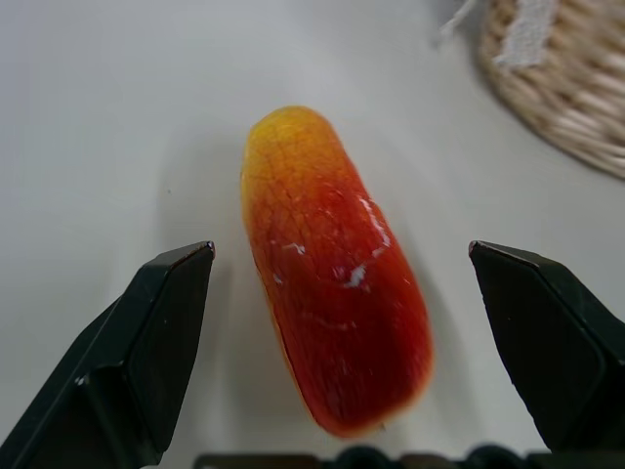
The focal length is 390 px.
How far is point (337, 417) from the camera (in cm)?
9.7
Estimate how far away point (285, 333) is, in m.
0.109
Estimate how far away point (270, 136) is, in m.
0.140
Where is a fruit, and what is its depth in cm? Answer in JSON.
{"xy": [346, 302], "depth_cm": 10.2}
